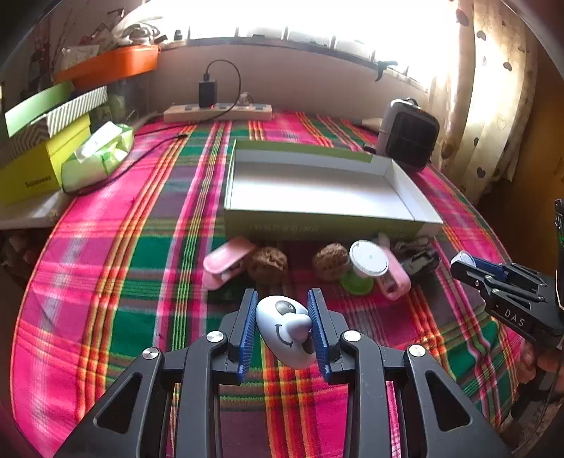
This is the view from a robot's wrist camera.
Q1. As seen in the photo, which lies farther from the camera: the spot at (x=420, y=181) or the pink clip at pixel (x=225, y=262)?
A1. spot at (x=420, y=181)

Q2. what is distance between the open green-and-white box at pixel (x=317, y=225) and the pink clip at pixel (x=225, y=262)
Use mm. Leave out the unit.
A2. 85

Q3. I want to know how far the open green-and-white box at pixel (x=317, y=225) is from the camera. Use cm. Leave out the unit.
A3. 18.6

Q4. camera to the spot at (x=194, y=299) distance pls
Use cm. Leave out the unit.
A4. 14.9

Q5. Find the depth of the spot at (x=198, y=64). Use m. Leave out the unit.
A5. 0.425

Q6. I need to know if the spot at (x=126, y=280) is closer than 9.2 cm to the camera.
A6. no

